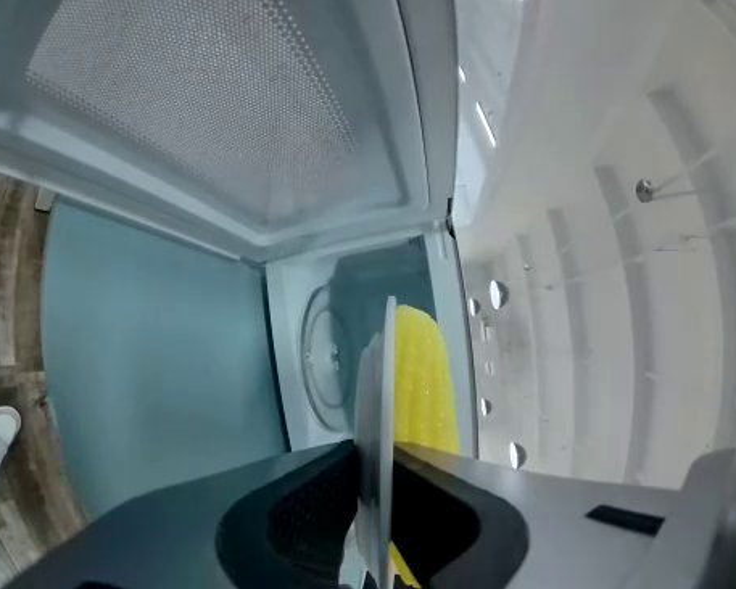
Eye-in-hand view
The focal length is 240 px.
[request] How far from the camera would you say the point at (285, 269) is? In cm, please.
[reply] 31.0 cm
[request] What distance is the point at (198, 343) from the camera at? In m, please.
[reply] 0.208 m
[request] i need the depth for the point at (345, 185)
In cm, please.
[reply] 18.5 cm
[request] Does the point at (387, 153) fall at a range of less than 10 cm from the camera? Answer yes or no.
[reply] no
